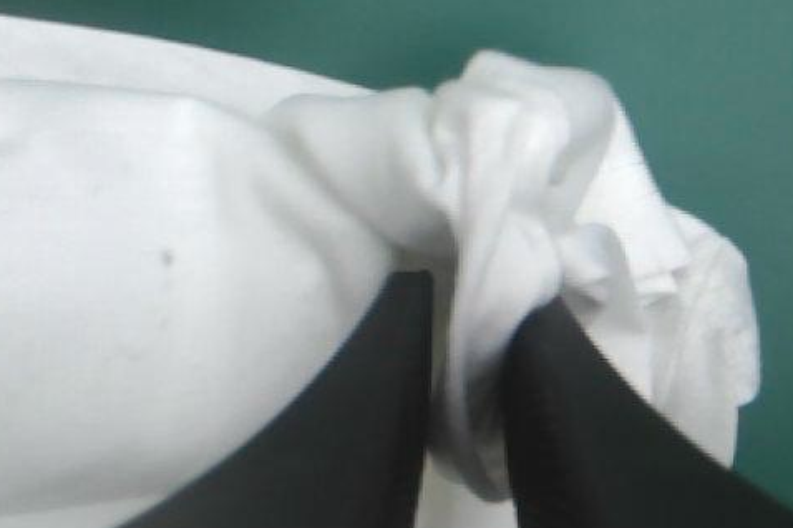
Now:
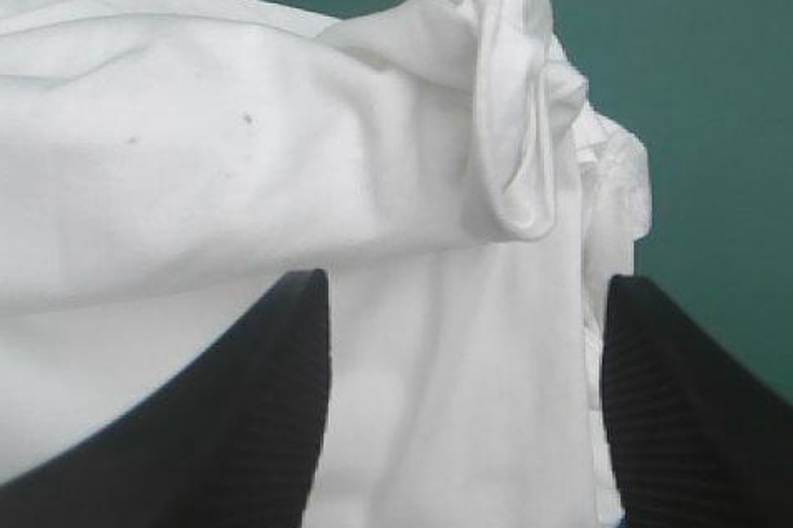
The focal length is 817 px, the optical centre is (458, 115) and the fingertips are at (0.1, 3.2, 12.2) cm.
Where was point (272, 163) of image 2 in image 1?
[201, 334]
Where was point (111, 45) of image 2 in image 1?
out of view
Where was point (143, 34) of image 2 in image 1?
[19, 119]
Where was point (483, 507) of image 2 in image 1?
out of view
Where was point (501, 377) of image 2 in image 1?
out of view
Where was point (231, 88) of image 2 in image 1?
[144, 208]
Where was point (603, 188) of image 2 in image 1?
[690, 329]
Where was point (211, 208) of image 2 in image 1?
[102, 408]
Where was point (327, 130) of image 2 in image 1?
[281, 283]
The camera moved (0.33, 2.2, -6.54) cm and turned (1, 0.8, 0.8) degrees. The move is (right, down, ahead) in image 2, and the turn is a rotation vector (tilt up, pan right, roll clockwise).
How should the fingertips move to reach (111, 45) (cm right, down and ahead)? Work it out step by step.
In image 1: out of view, so can't triangulate
Depth by eye ≈ 19.3 cm
Right of the camera = (x − centre x) × depth ÷ focal length = (111 − 458) × 19.3 ÷ 817 = -8.2 cm
Down from the camera = (y − centre y) × depth ÷ focal length = (45 − 115) × 19.3 ÷ 817 = -1.7 cm
Offset = (right, down, depth) − fingertips = (-8.2, -1.7, 19.3) − (0.1, 3.2, 12.2) = (-8.3, -4.9, 7.1) cm
If I closed now, would that point be between the fingertips? no
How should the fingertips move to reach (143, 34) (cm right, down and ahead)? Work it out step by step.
In image 1: (19, 119)
Lens distortion: small
Without the rotation = (19, 119) rotated by (-1, -0.8, -0.8) degrees = (4, 140)
Disparity in x = 4 − 143 = -139 px
Pixels from centre = 4 − 458 = -454 px
Depth = (focal length × move right − pixels from centre × move ahead) ÷ disparity = (817 × 0.33 − (-454) × (-6.54)) ÷ (-139) = (269.61 − 2969.16) ÷ (-139) = -2699.55 ÷ (-139) = 19.4 cm
Right of the camera = (x − centre x) × depth ÷ focal length = (143 − 458) × 19.4 ÷ 817 = -7.5 cm
Down from the camera = (y − centre y) × depth ÷ focal length = (34 − 115) × 19.4 ÷ 817 = -1.9 cm
Offset = (right, down, depth) − fingertips = (-7.5, -1.9, 19.4) − (0.1, 3.2, 12.2) = (-7.6, -5.1, 7.2) cm
If I closed now, would that point be between the fingertips? no
